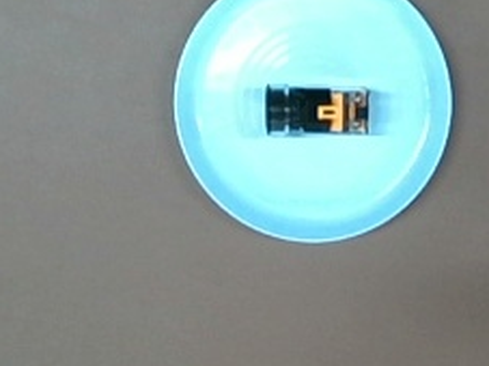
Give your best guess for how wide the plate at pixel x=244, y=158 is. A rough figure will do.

About 7 inches.

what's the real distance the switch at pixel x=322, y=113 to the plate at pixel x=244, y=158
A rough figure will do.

About 3 inches.

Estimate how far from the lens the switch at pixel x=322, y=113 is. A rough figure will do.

About 21 inches.

